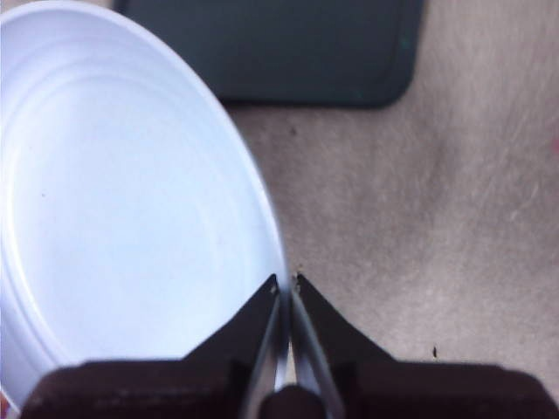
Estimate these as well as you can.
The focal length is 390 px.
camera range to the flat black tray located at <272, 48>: 0.286 meters
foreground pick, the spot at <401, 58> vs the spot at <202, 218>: the spot at <202, 218>
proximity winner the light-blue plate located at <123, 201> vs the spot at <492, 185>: the light-blue plate located at <123, 201>
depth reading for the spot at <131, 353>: 0.190 meters
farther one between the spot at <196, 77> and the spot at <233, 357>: the spot at <196, 77>
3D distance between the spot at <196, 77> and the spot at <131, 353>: 0.135 meters
